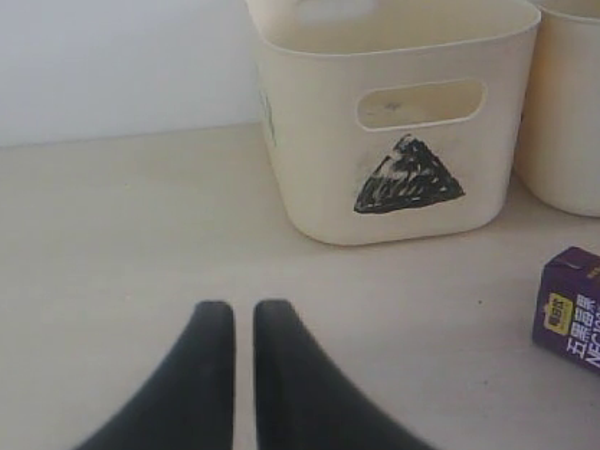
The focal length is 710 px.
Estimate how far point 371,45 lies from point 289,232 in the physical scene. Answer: About 23.3 centimetres, straight-line.
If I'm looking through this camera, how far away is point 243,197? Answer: Estimated at 56.4 centimetres.
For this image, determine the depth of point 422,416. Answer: Looks like 37.0 centimetres.
